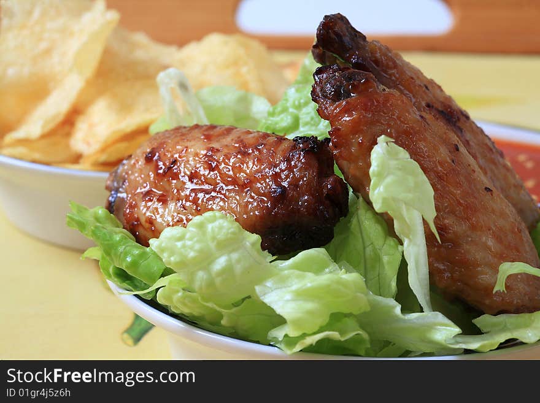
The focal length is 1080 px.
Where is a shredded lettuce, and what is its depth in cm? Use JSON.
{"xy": [405, 208], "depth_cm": 29.9}
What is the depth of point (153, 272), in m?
0.319
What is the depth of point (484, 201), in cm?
32.0
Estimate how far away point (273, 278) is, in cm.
30.4
